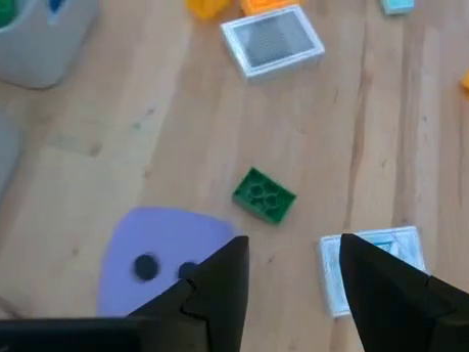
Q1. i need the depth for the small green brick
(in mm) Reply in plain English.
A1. 289 mm from the camera.

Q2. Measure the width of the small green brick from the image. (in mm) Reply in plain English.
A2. I'd estimate 47 mm.

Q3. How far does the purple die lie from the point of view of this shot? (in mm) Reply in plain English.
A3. It's roughly 200 mm from the lens.

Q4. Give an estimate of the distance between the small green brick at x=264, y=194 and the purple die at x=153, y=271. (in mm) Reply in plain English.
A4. The distance is about 120 mm.

